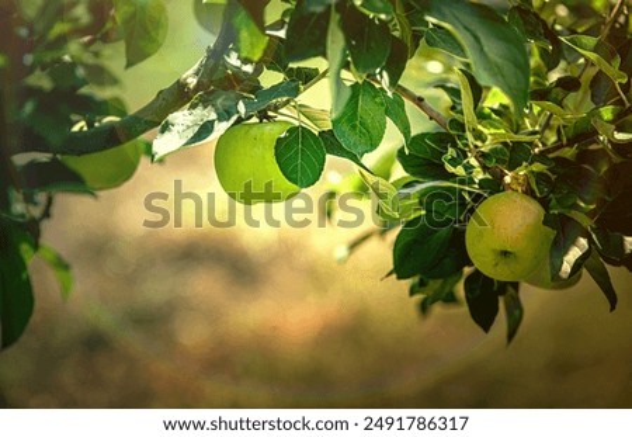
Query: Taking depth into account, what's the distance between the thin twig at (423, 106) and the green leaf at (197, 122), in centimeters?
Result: 23.9
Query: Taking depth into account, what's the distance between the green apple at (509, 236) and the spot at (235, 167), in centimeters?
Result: 22.7
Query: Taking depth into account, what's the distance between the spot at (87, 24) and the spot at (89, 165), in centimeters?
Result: 13.3
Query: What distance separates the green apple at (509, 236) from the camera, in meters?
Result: 1.043
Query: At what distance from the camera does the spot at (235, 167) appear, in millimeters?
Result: 1037
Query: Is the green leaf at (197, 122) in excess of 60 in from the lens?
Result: no
